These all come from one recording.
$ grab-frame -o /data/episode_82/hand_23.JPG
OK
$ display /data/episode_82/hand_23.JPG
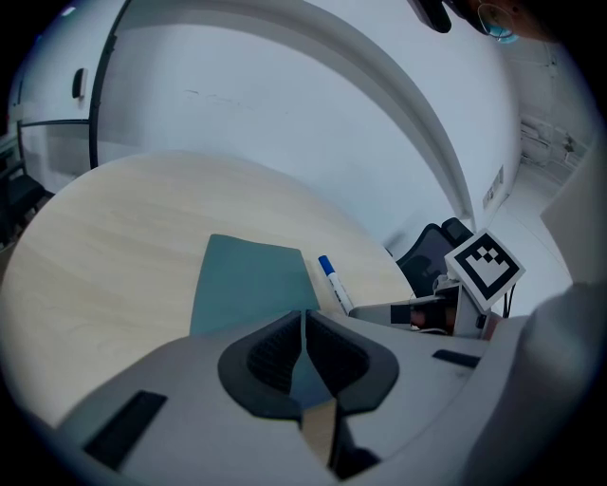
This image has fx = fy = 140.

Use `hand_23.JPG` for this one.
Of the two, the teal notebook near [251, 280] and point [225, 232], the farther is point [225, 232].
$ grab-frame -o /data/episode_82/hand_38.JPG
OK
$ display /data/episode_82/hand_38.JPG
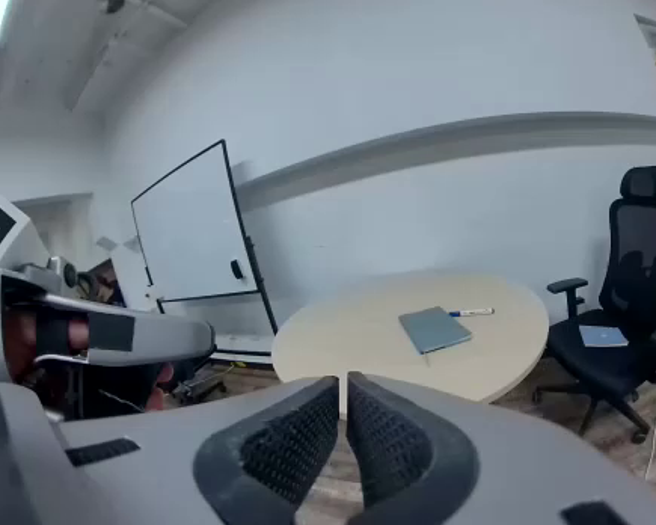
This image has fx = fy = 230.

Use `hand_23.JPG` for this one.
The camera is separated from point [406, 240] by 135.0 cm.
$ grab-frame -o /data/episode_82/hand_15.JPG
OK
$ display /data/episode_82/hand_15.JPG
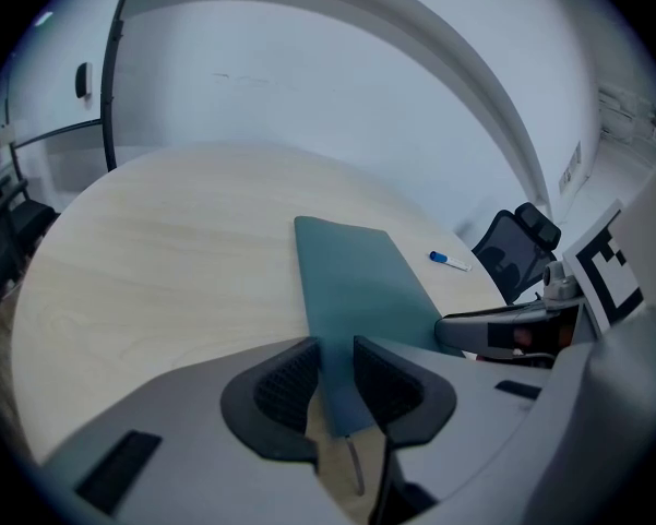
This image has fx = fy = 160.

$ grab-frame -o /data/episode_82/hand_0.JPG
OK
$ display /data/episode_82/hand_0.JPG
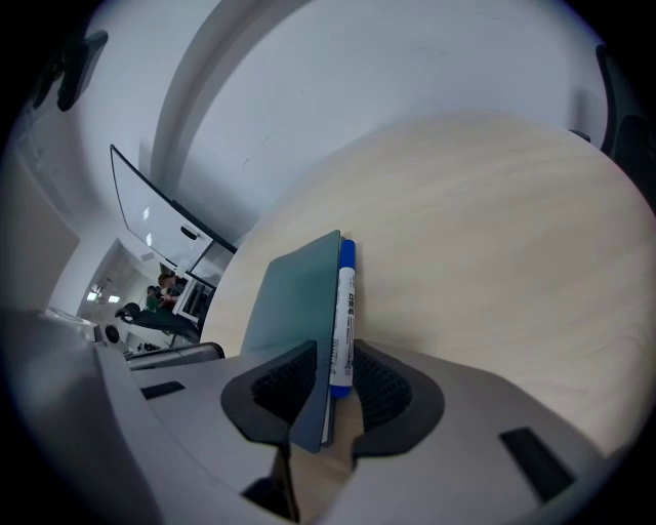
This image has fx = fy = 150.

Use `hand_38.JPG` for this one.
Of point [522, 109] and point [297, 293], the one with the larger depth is point [297, 293].
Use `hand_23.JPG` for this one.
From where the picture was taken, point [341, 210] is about 72.1 cm away.
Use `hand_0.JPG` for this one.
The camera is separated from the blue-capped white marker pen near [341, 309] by 12.7 cm.
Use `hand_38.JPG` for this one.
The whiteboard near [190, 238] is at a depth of 148.1 cm.
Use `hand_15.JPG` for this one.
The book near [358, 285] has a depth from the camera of 16.8 cm.
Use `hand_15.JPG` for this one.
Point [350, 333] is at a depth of 13.5 cm.
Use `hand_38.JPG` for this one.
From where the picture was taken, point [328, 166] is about 136.1 cm away.
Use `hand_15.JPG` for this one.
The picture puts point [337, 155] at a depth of 69.4 cm.
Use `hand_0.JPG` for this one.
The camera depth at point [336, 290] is 14.7 cm.
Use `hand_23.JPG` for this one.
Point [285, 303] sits 17.7 cm from the camera.
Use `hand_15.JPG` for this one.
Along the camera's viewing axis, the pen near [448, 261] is 30.4 cm out.
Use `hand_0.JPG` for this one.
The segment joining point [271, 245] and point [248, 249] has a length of 19.1 cm.
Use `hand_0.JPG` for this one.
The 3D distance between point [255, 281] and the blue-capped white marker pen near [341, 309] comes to 24.4 cm.
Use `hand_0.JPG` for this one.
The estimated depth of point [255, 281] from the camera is 30.7 cm.
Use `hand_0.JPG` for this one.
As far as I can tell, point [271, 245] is 36.3 cm from the camera.
